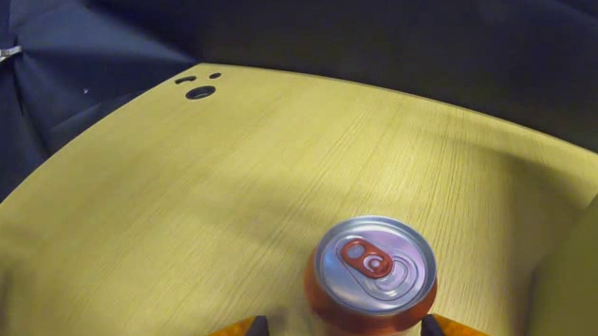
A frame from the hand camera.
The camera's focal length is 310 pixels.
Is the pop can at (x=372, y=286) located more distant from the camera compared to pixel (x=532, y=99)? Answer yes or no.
No.
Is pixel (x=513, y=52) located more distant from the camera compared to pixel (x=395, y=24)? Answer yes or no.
No.
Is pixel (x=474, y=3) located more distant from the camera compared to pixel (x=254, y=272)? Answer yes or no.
Yes.
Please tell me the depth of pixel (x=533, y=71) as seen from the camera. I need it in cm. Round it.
30
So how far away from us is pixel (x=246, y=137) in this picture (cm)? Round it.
40
